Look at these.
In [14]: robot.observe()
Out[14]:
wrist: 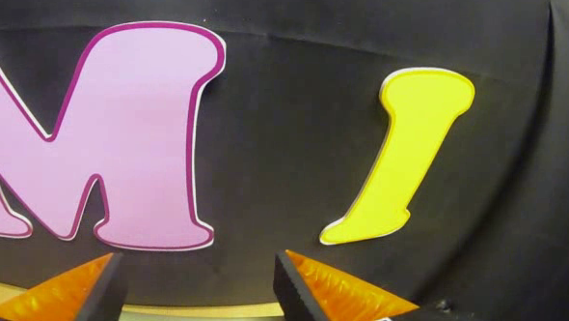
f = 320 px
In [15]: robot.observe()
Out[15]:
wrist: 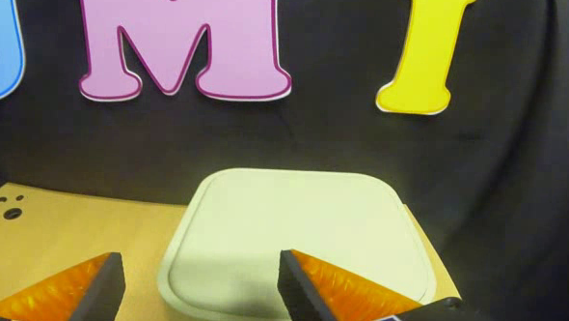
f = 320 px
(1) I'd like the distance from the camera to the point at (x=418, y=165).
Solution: It's roughly 62.0 cm from the lens.
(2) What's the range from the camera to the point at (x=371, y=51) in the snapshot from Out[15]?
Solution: Close to 45.1 cm.
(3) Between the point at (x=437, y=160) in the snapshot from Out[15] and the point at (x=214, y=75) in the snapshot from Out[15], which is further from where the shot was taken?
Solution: The point at (x=437, y=160) in the snapshot from Out[15] is the farther one.
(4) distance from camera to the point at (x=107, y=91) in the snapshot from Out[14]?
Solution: It's about 23.1 cm away.
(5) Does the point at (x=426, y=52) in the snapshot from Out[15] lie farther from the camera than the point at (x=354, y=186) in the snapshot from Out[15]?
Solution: Yep.
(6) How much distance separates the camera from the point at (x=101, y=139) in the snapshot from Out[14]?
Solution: About 25.3 cm.
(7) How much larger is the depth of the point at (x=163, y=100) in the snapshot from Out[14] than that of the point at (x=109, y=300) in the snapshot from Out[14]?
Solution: 15.0 cm behind.
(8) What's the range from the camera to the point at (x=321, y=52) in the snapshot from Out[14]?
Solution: Close to 27.7 cm.
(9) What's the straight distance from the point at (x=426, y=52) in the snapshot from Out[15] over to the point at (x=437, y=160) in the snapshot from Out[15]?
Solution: About 26.6 cm.
